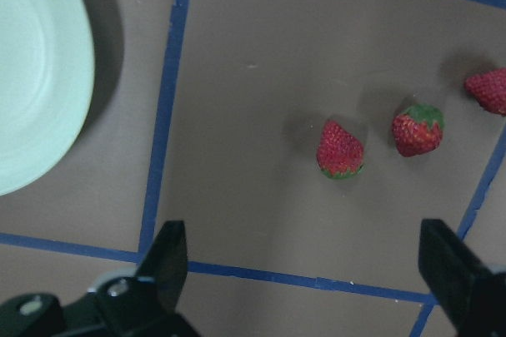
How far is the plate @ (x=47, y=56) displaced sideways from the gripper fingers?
That's 0.149 meters left.

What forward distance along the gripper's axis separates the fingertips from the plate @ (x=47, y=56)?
0.087 meters.

